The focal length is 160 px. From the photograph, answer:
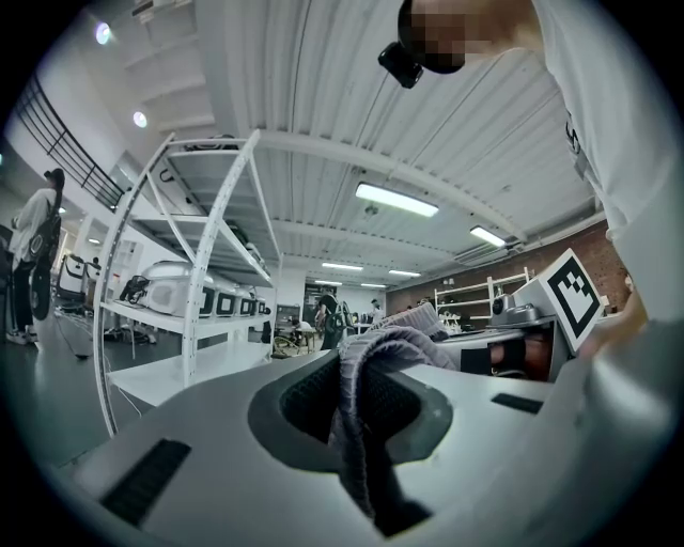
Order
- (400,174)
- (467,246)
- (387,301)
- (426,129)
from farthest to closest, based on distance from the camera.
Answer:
(387,301)
(467,246)
(400,174)
(426,129)

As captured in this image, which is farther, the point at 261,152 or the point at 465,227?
the point at 465,227

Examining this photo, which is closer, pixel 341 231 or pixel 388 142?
pixel 388 142

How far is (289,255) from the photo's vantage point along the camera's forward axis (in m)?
5.136

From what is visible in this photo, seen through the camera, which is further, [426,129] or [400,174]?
[400,174]

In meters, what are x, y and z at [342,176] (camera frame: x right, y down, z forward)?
(-0.018, -1.320, 2.055)

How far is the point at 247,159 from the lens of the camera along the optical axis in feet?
2.073

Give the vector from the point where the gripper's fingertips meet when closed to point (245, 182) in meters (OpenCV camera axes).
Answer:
(-0.616, -0.607, 0.722)

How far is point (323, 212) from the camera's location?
9.516 ft

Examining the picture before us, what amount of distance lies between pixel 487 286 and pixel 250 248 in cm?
526.3

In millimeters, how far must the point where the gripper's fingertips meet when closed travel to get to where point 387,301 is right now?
6526

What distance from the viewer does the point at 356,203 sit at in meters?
2.602

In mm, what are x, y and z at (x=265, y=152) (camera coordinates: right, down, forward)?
(-970, -1484, 1619)

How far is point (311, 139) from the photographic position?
4.663 ft

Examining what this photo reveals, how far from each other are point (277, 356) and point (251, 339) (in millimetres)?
3437

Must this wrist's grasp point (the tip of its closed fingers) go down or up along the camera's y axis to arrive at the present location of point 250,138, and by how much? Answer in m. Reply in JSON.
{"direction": "up", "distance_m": 0.727}

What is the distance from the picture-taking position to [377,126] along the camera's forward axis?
1317mm

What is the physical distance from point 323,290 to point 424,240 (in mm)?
3705

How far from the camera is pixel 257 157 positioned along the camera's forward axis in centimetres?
167.6

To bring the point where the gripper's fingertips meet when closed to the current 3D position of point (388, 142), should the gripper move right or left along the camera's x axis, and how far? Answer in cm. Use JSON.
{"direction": "right", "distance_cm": 49.1}

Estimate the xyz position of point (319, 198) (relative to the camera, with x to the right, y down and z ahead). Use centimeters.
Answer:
(-41.1, -122.0, 252.4)

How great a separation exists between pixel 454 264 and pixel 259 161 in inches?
222.23

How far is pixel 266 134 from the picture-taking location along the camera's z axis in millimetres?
1296

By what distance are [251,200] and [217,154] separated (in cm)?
42.4

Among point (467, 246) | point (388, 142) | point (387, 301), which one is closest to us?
point (388, 142)

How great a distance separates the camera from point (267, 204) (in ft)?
8.790

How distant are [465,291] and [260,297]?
5.235m
